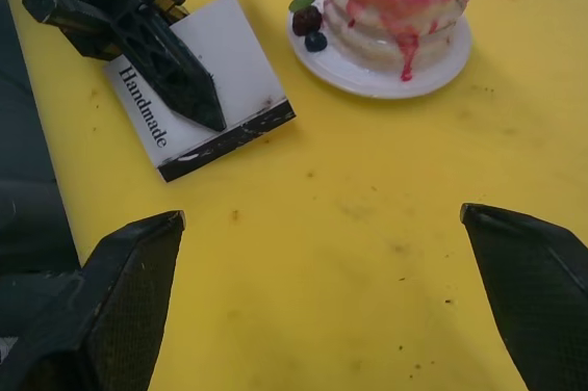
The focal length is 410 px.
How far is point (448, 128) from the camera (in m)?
0.245
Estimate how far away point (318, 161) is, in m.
0.232
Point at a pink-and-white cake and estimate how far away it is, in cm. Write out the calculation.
Location: (391, 10)
Endpoints: (324, 5), (465, 5)
Size in the image = 465 - 324 = 141 px
Real size ≈ 8.1 cm
Distance = focal length × real size / size in the image = 410 × 8.1 / 141 = 23.6 cm
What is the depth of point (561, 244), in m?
0.073
